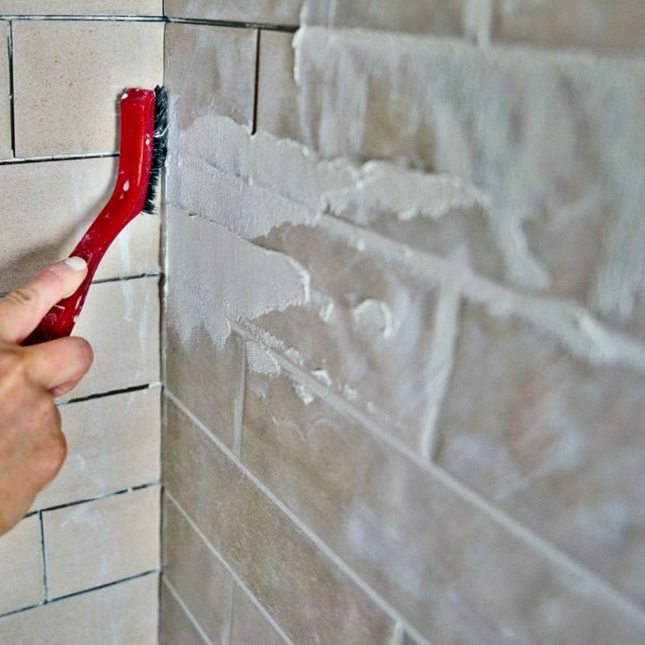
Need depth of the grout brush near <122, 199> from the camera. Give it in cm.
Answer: That's 50 centimeters.
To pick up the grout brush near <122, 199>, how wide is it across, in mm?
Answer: I'd say 23 millimeters.
